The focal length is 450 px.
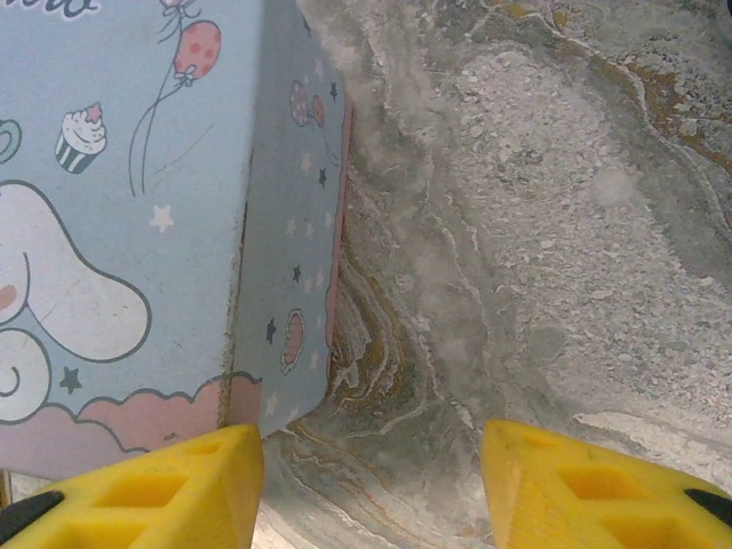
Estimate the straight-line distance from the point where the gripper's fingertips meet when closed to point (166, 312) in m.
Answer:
0.052

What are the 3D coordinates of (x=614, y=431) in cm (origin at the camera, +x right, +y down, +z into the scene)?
(7.7, 4.9, 13.7)

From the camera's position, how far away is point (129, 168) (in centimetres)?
9.9

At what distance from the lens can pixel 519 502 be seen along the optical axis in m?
0.072

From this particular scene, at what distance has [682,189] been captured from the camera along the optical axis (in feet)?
0.454

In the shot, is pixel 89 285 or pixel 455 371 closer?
pixel 89 285

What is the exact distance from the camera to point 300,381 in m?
0.135

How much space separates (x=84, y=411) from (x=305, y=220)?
72mm

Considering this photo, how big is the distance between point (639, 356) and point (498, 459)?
0.082 metres

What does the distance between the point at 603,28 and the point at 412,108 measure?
6.8 cm

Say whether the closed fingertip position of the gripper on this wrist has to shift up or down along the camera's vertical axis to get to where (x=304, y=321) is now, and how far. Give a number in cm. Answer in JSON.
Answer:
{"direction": "up", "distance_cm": 2.1}

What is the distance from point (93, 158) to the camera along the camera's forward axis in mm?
102

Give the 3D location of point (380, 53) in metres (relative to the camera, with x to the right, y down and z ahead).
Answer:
(0.004, -0.083, 0.167)

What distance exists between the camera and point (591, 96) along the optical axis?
14.7cm

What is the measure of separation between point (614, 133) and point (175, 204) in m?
0.135

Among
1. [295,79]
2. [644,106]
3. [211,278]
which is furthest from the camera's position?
[644,106]

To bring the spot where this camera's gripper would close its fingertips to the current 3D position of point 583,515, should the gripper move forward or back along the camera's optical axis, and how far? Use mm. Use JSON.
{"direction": "back", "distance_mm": 36}

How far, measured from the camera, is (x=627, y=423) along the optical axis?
137 millimetres

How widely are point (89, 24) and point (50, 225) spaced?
4.8 cm

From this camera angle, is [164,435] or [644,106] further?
[644,106]

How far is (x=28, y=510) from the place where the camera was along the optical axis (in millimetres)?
61

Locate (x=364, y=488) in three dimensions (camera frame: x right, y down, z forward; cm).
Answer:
(-0.1, 7.5, 15.5)

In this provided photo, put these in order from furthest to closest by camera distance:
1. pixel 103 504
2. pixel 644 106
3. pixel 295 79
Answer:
pixel 644 106, pixel 295 79, pixel 103 504

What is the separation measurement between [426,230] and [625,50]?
0.087m

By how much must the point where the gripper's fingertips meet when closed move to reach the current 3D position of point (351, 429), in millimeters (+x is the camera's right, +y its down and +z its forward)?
(-7, 19, 64)

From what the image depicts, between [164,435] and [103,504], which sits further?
[164,435]

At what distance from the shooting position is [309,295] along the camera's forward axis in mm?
136
